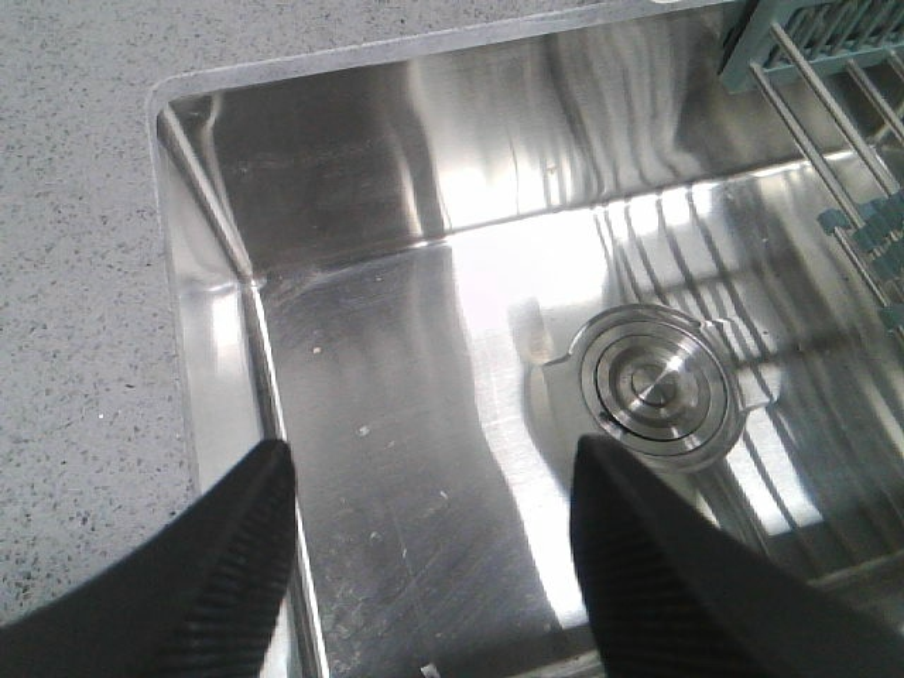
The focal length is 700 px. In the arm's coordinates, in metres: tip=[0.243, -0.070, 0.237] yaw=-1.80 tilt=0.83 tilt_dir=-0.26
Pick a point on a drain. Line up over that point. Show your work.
Drain: pixel (657, 389)
Where the gripper would land: (402, 609)
Error right in the image ≈ 0.189 m
Error up in the image ≈ 0.152 m
Image right, in the arm's axes = (cos(yaw), sin(yaw)) = (cos(-1.80), sin(-1.80)) = (-0.227, -0.974)
Image up, in the arm's axes = (-sin(yaw), cos(yaw)) = (0.974, -0.227)
Move = error right × image right + error up × image up = 0.189 × (-0.227, -0.974) + 0.152 × (0.974, -0.227) = (0.105, -0.219) m
Target = tip + move = (0.243, -0.070) + (0.105, -0.219) = (0.348, -0.289) m
Length of the move = √(0.105² + (-0.219)²) = 0.243 m
Lined up already (within 0.02 m)? 0.243 ≥ 0.02, so no
